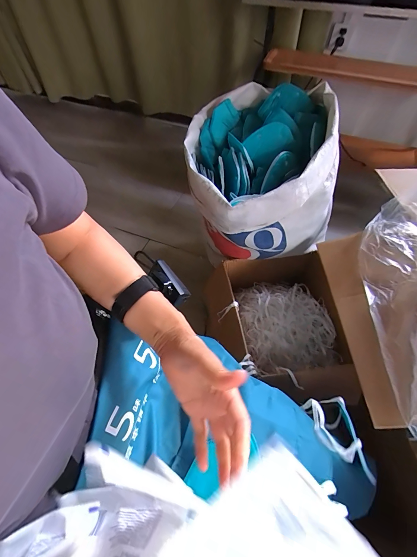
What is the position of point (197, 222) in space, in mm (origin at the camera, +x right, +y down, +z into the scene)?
(-54, -270, 1280)

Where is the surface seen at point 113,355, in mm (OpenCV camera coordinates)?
(-126, 101, 354)

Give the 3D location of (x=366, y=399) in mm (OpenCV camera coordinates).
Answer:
(263, 202, 446)

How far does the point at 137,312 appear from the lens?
0.339 meters

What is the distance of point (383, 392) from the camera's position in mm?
443

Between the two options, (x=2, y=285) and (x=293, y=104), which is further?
(x=293, y=104)

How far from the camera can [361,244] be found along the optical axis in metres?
0.578

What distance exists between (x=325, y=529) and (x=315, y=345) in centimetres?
58.2

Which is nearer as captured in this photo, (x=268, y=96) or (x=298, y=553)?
(x=298, y=553)

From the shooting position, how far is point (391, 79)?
104.9 cm

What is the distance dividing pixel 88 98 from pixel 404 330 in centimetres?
202.5

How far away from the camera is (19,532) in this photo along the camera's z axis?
237mm

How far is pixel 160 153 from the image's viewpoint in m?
1.626

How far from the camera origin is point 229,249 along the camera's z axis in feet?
2.430

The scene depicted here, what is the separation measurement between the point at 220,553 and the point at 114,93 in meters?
2.030

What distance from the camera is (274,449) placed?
20.2cm

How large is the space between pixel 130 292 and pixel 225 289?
2.549ft

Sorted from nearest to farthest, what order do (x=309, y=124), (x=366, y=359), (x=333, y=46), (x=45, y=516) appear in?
(x=45, y=516)
(x=366, y=359)
(x=309, y=124)
(x=333, y=46)

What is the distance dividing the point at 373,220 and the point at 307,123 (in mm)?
280

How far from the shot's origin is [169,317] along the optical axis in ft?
1.099

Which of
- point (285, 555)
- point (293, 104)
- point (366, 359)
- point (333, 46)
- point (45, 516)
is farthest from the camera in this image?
point (333, 46)

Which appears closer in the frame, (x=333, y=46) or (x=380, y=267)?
(x=380, y=267)

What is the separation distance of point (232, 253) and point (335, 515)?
2.050ft
